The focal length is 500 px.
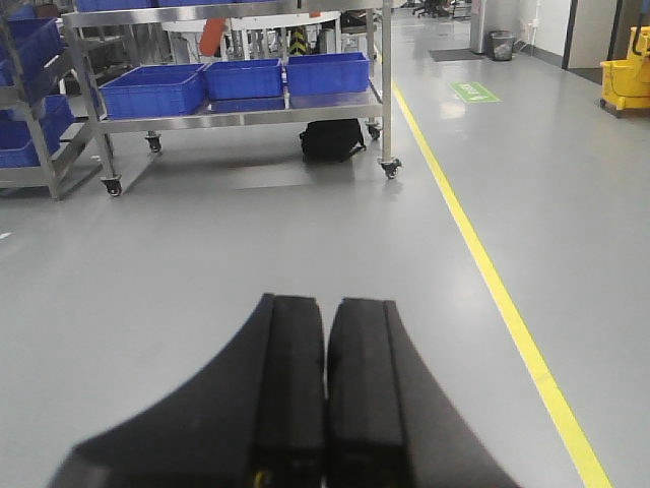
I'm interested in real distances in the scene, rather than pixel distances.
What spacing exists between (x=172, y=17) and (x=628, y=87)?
2815mm

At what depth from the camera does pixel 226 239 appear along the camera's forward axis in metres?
2.038

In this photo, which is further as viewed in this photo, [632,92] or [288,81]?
[632,92]

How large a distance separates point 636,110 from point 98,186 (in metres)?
3.362

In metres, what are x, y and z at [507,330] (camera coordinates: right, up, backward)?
(0.540, -0.320, -1.478)

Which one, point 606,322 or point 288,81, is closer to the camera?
point 606,322

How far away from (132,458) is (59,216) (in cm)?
255.1

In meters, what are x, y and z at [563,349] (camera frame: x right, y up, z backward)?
(0.668, -0.355, -1.411)

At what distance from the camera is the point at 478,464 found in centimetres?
7.4

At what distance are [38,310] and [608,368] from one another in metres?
1.726

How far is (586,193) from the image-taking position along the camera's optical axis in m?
2.288

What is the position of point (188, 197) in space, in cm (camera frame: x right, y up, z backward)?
(-64.3, 11.2, -243.5)

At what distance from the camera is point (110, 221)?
224.2 cm

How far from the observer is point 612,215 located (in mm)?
2092

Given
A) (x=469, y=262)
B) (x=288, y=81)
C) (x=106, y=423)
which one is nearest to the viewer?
(x=106, y=423)

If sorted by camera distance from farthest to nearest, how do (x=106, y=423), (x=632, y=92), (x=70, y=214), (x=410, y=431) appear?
(x=632, y=92)
(x=70, y=214)
(x=106, y=423)
(x=410, y=431)

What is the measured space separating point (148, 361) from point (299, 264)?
2.071ft

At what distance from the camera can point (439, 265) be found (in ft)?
5.898

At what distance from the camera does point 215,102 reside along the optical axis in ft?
8.694

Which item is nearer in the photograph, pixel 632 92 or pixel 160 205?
pixel 160 205

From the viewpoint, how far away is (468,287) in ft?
5.496

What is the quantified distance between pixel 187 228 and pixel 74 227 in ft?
1.688

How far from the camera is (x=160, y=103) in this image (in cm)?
238.7
